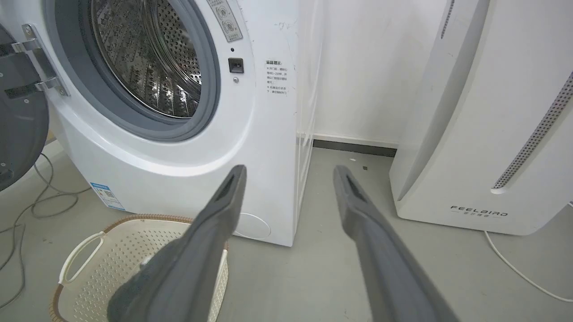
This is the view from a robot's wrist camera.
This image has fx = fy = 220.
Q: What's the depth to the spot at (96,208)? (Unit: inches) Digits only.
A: 28.7
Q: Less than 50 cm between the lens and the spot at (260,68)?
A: Yep.
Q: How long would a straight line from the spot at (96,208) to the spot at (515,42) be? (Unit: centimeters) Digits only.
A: 114.7
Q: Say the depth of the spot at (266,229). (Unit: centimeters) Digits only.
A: 55.8
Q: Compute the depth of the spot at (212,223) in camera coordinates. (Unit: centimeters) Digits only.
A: 7.8
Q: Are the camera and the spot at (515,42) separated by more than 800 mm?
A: Nope.
